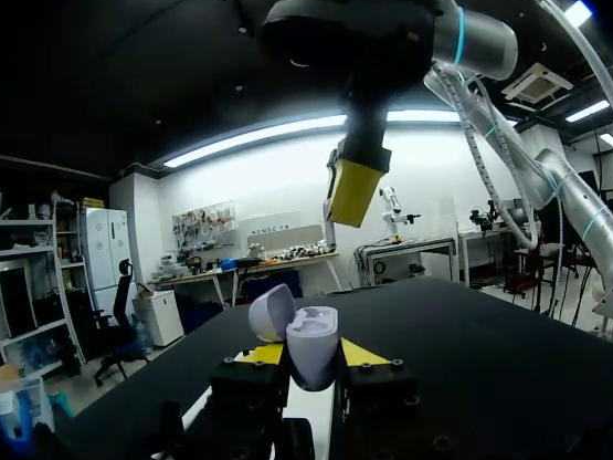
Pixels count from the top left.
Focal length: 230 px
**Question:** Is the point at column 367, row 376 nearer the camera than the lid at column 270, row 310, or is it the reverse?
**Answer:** point at column 367, row 376

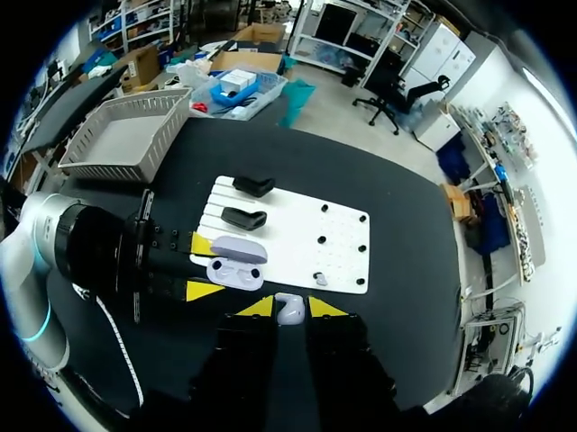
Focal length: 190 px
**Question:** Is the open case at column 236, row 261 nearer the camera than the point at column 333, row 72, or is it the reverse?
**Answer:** open case at column 236, row 261

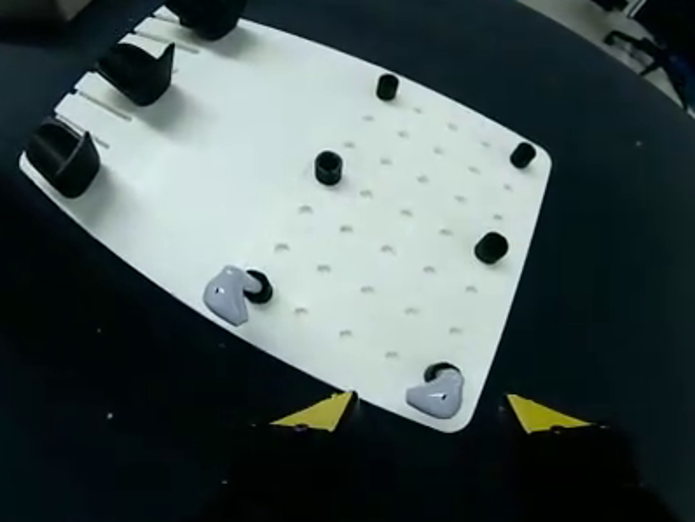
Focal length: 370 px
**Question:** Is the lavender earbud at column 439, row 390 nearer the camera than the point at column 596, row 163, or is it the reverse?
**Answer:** lavender earbud at column 439, row 390

